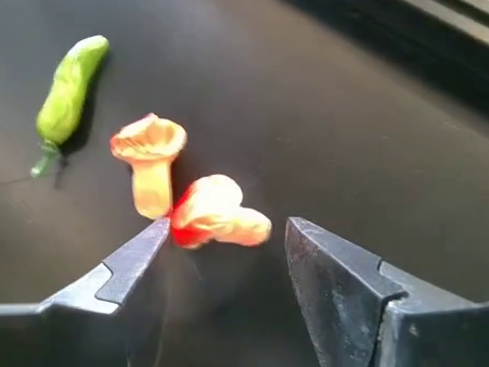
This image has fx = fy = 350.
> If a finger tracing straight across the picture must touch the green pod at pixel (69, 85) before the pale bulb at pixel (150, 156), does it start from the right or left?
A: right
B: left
B
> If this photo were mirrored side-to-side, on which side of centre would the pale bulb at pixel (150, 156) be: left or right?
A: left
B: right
B
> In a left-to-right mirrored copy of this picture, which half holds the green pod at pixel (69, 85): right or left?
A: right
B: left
A
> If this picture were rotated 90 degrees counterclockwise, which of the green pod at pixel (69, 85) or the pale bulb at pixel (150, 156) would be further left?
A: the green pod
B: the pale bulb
A
